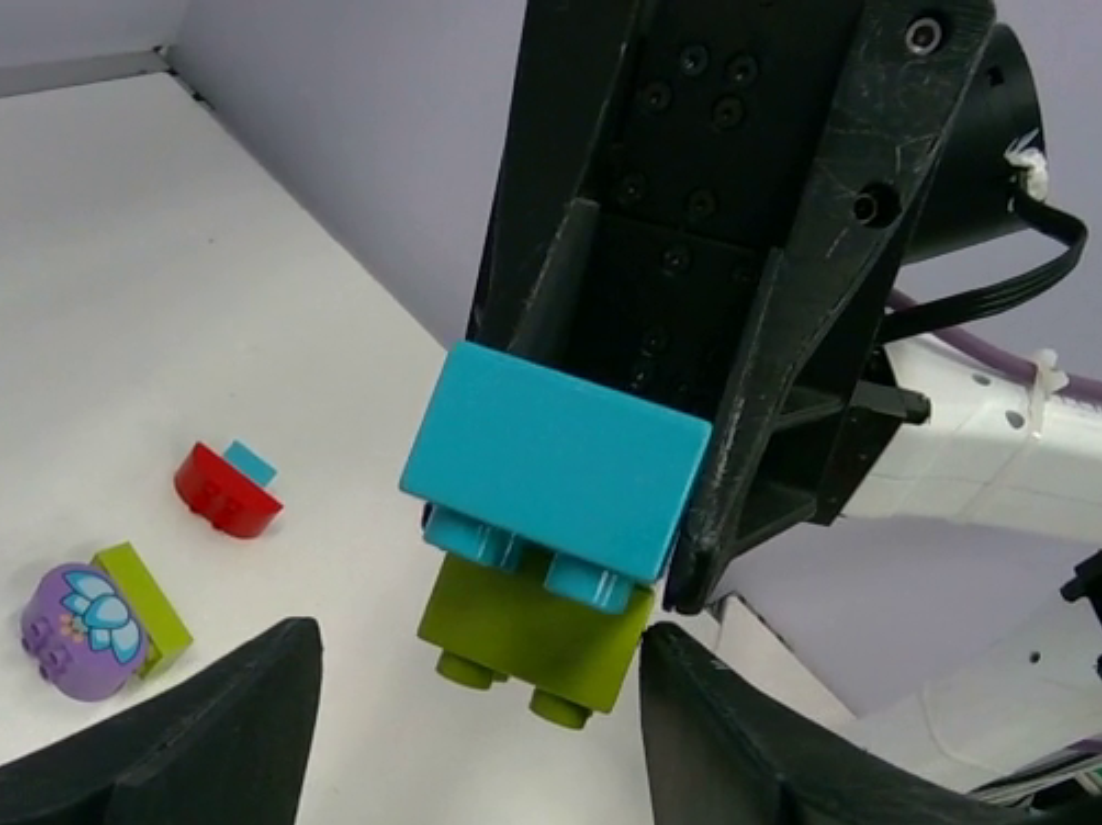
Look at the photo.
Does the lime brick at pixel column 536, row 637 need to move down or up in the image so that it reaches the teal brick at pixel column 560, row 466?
up

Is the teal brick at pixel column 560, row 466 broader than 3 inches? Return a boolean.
false

